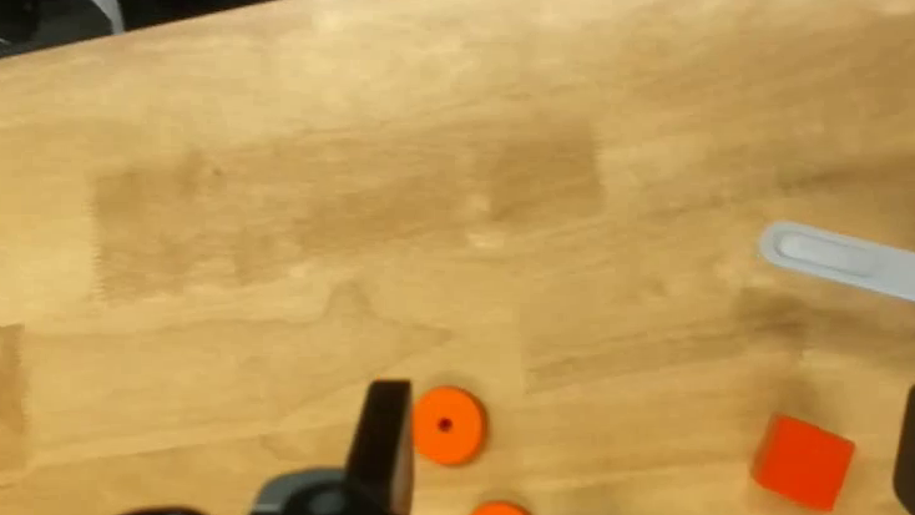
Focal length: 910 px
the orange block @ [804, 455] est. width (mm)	37
